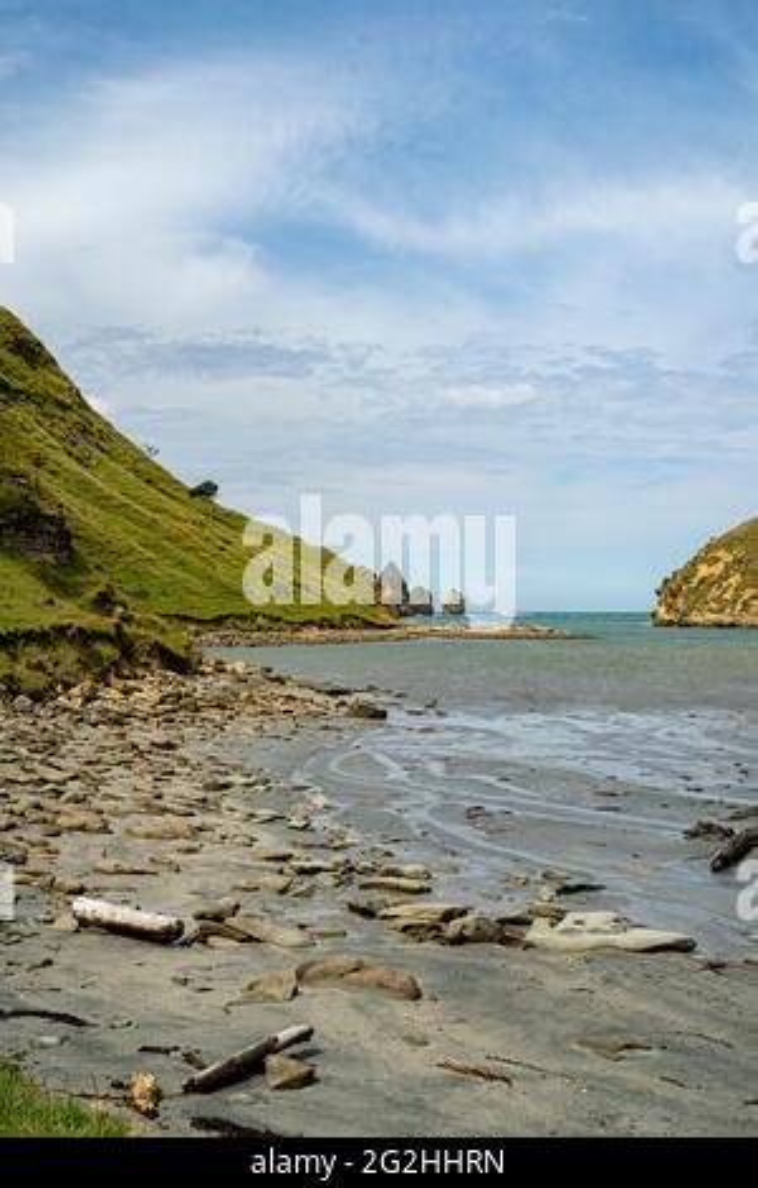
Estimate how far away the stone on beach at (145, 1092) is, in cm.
703.9
